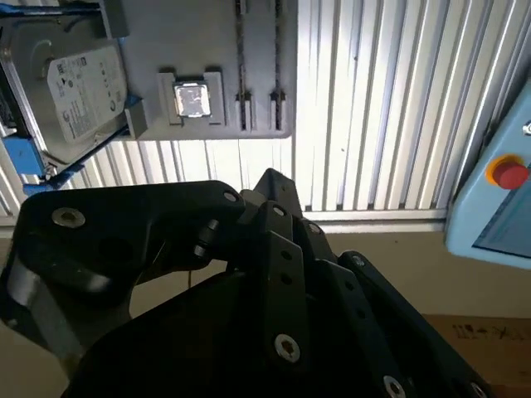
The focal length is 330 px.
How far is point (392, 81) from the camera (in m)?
0.34
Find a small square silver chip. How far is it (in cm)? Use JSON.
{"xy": [192, 101], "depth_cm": 33.3}
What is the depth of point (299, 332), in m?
0.07
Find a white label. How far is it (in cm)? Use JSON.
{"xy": [87, 80], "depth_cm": 26.6}
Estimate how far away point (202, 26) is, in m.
0.31
